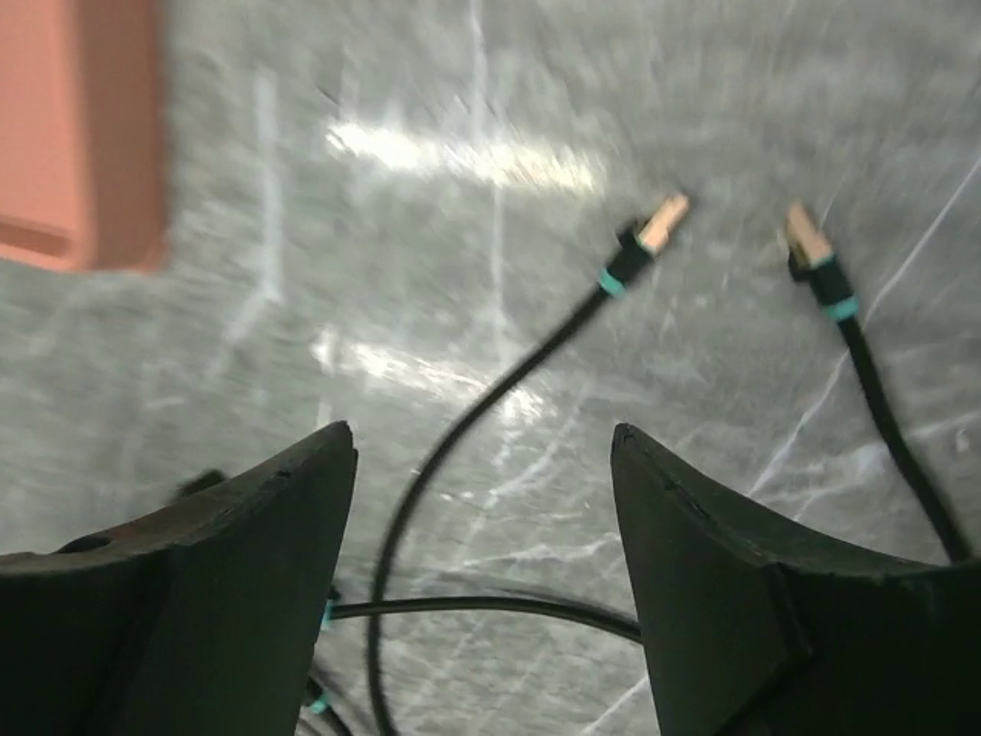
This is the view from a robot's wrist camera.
how far is the orange tray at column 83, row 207 off the gripper centerline, left or right (centimetres)? Use a full sentence. The left-right offset of the orange tray with respect to the end effector is 17.6 cm left.
How far ahead of the fingertips is the orange tray, measured along the gripper's pointing direction (centimetres)? Use a full sentence. The forward distance from the fingertips along the approach axis to the orange tray is 13.4 cm.
